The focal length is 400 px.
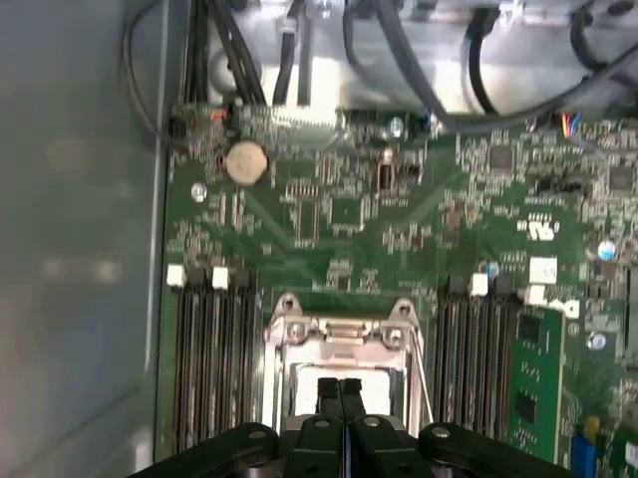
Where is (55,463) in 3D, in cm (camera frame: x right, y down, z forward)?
(-8.3, 7.0, 12.5)

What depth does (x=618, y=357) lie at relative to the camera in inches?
7.38

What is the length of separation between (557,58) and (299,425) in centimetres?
21.8

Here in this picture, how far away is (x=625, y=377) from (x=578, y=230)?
74mm

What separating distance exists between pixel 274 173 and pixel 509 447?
0.474 ft

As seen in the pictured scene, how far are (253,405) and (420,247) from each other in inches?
4.36

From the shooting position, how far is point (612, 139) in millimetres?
189

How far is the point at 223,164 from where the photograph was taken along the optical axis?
0.193 m

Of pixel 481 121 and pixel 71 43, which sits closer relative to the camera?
pixel 71 43

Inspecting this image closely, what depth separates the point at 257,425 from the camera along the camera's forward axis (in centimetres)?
11.1

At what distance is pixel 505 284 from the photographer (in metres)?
0.173

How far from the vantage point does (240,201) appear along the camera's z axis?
193 millimetres

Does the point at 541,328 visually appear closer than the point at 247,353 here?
Yes

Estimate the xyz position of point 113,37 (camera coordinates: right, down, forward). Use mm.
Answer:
(-76, -77, 147)

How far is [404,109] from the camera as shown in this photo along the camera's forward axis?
0.202 m

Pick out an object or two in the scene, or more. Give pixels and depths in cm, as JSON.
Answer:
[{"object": "coin battery", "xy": [247, 162], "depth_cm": 18.7}, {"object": "grey case wall", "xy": [80, 249], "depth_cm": 13.3}]

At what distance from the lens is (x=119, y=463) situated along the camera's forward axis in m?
0.166

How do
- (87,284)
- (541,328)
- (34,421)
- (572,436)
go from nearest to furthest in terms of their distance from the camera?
(34,421), (87,284), (541,328), (572,436)
